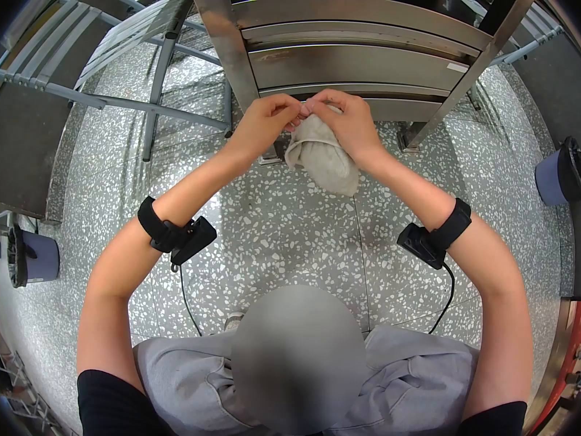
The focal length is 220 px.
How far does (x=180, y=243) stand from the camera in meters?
0.24

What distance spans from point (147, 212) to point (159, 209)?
1.4cm

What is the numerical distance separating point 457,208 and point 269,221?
0.44m

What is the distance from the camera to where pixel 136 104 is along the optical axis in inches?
16.47

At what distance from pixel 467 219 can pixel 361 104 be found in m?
0.17

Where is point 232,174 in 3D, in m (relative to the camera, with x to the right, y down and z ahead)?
(-0.061, -0.046, 0.228)

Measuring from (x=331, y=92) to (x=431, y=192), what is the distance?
16.6 cm

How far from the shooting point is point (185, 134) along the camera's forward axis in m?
0.62

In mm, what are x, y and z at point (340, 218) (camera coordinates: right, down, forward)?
(125, 0, 552)

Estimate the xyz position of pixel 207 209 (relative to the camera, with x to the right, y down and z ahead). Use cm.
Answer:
(-22.5, -2.4, 57.9)

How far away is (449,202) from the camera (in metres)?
0.19

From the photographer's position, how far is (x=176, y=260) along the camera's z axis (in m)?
0.26

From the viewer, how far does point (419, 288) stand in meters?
0.51

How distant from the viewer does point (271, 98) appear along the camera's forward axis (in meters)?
0.24

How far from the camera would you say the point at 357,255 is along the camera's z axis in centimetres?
53.4

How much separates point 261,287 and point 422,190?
1.452 ft

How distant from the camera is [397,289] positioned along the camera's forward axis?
513 mm

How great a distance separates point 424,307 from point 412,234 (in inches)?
15.78
